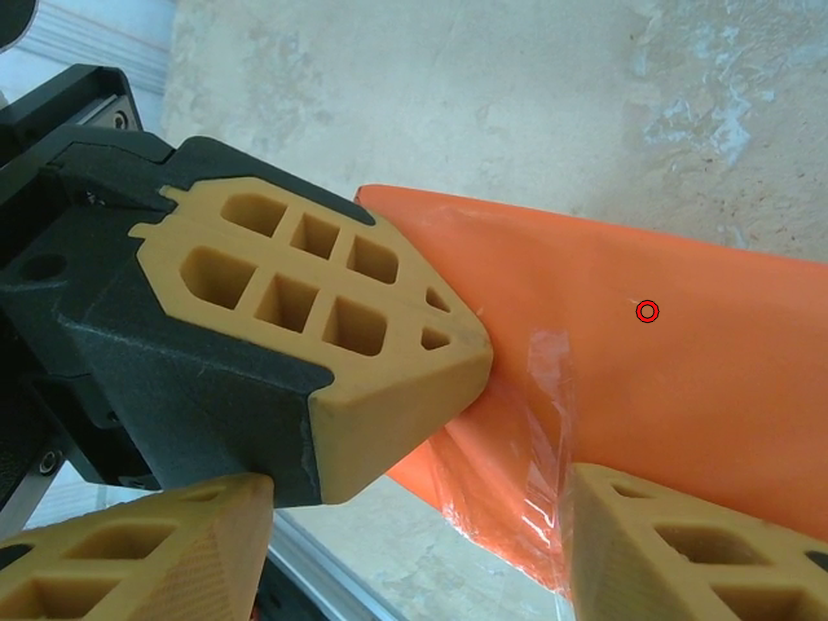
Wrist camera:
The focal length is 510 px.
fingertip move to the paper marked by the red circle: Right 39 millimetres; up 33 millimetres; forward 8 millimetres
